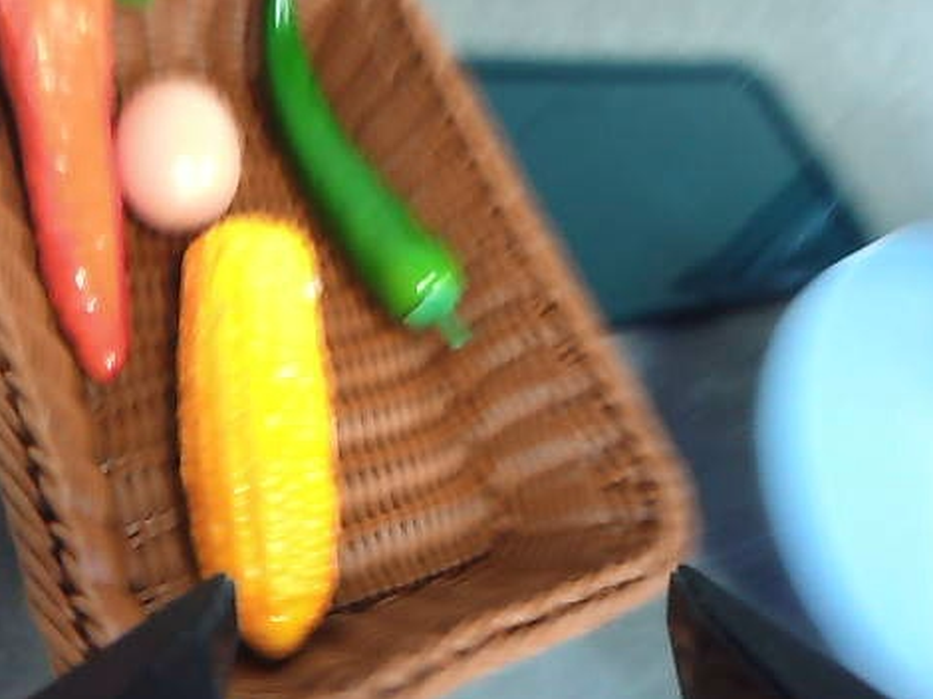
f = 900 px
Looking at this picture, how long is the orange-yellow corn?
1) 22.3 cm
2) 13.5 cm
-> 2
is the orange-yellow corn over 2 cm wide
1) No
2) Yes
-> 2
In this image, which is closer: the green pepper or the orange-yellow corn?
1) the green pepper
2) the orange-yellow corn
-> 2
